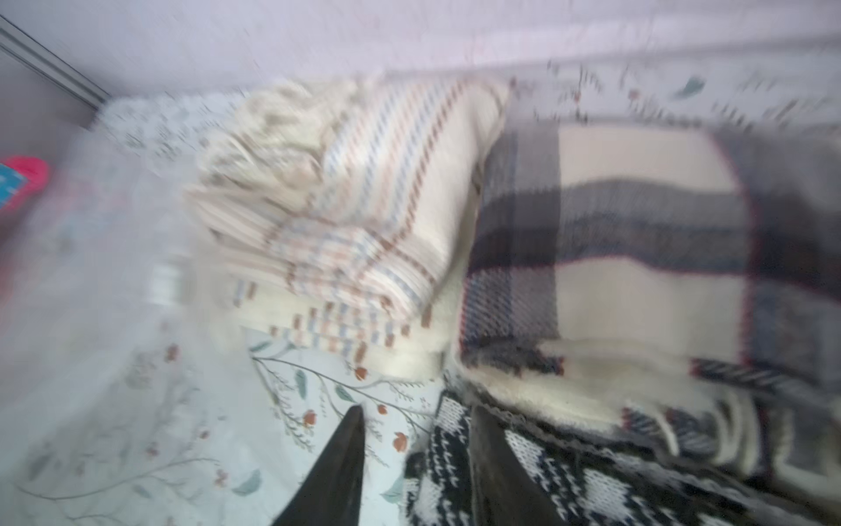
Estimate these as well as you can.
Should the hand be moved left or right to match up with the grey plaid scarf @ (637, 236)? Tell me briefly.
I'm going with right.
Along the tool's pointing axis, how far past the tip is the grey plaid scarf @ (637, 236)? Tell me briefly.
0.081 m along the approach axis.
Q: Based on the wrist camera image, which vertical direction must the end effector shift to point directly at the grey plaid scarf @ (637, 236)? Tell me briefly.
Looks like up.
